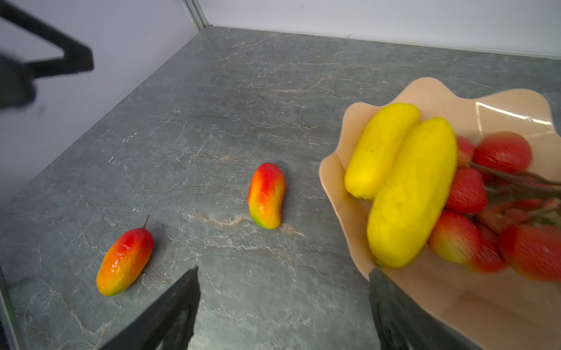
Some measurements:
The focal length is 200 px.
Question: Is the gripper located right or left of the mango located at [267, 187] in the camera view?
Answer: Right

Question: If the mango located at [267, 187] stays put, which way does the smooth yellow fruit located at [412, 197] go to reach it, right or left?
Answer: Left

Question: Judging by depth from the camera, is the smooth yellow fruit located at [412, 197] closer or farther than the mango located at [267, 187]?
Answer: Closer

